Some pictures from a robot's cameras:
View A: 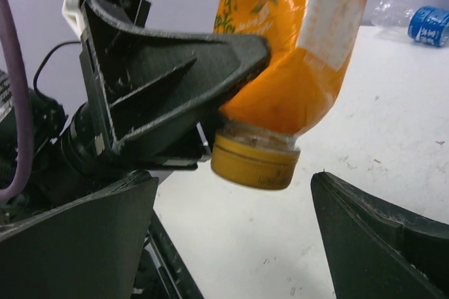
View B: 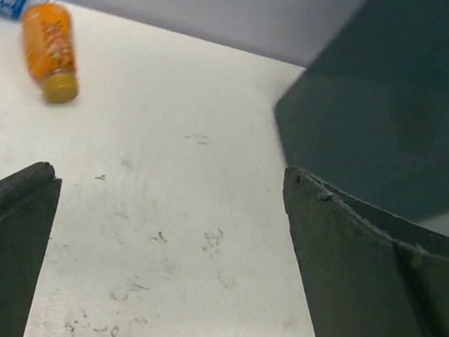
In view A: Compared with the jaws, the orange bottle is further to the right in the image.
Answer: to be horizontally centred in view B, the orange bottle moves right.
